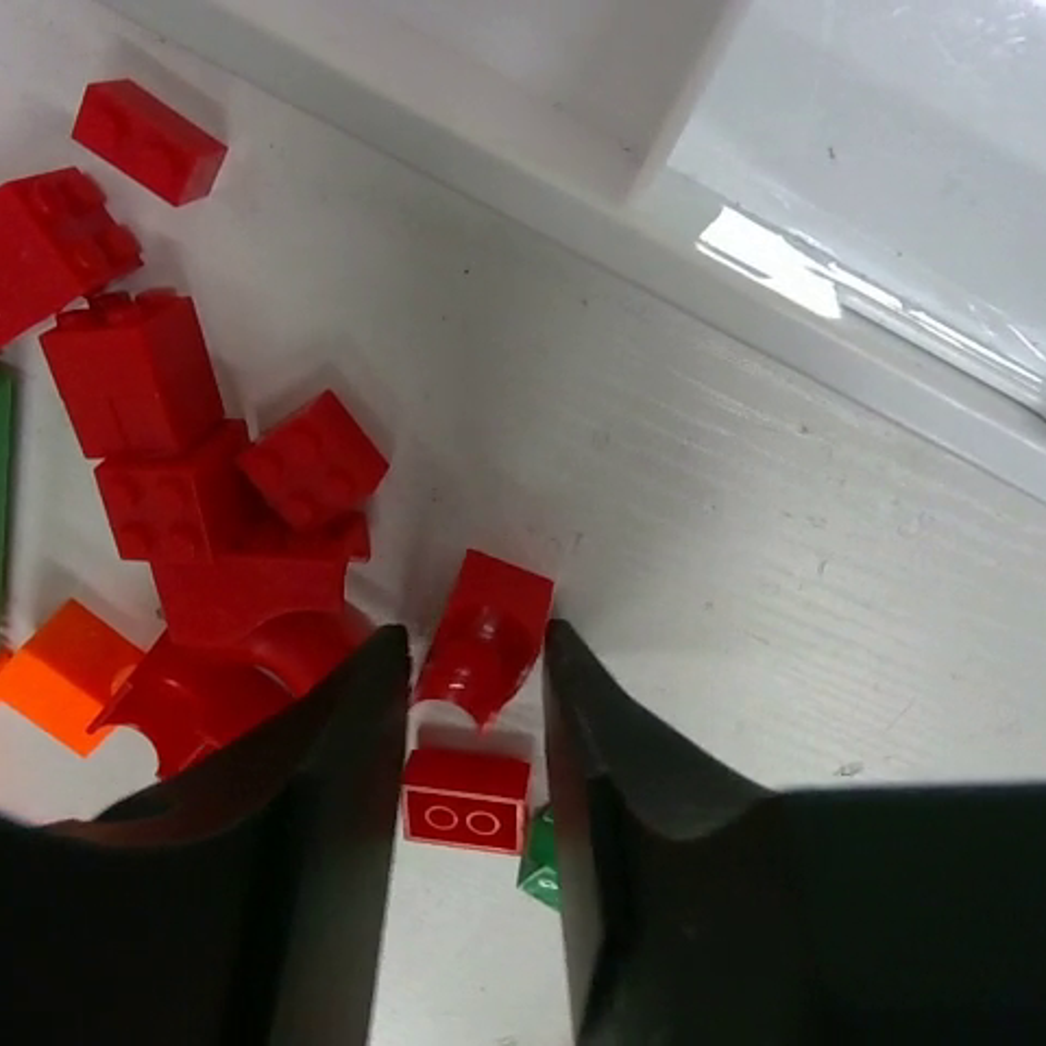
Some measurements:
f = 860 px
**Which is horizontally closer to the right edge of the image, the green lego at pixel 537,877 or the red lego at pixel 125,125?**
The green lego

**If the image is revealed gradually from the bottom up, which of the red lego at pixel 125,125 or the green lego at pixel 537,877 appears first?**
The green lego

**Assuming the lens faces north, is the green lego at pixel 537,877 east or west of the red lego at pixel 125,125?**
East

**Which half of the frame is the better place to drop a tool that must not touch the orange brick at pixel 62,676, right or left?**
Right

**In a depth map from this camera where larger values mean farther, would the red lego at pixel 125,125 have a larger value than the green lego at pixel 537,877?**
No

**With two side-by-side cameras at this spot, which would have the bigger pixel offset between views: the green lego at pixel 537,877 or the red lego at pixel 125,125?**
The red lego

